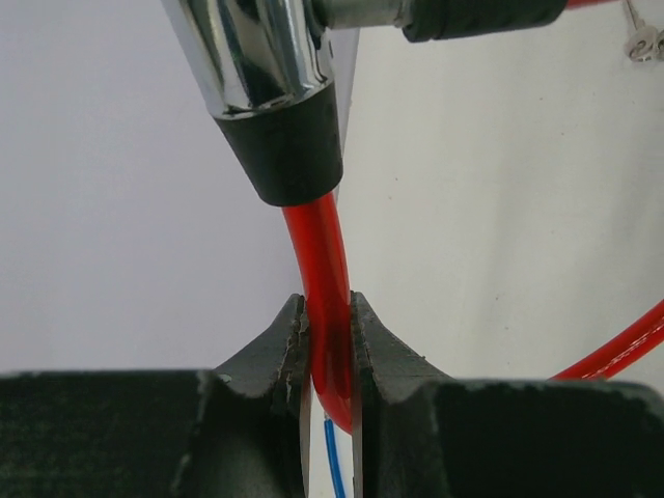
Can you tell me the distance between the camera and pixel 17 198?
0.434m

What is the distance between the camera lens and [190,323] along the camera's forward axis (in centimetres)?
55.0

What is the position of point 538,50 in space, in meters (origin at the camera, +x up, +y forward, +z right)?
(0.170, 0.337, 0.173)

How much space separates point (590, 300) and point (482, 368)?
11.6cm

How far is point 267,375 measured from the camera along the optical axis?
0.076m

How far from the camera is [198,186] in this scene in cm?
52.8

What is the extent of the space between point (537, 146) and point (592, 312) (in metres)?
0.139

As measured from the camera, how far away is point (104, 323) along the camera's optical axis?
497 mm

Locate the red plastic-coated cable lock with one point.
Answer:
[320,239]

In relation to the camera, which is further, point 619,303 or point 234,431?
point 619,303

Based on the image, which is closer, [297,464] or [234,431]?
[234,431]

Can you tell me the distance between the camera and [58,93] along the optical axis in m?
0.438

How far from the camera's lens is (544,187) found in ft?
1.078

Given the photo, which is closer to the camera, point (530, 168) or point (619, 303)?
point (619, 303)

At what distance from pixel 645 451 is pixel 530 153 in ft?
1.165

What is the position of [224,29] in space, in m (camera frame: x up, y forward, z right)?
(0.036, 0.065, -0.017)

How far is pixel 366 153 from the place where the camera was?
21.29 inches

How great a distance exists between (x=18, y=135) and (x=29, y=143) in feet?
0.039
